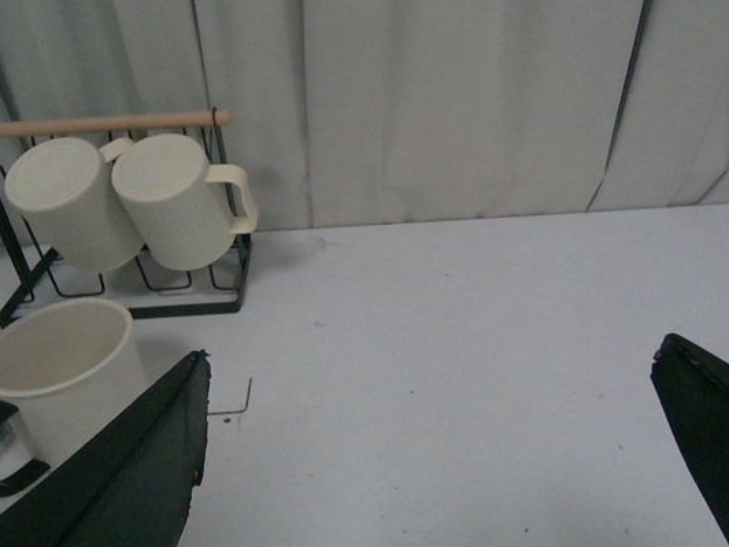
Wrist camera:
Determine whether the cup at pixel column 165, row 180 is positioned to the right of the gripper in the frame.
nope
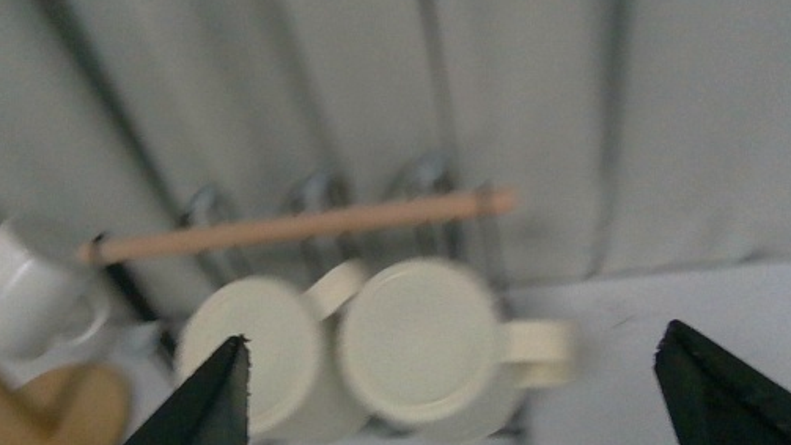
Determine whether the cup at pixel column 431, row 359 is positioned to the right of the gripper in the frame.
yep
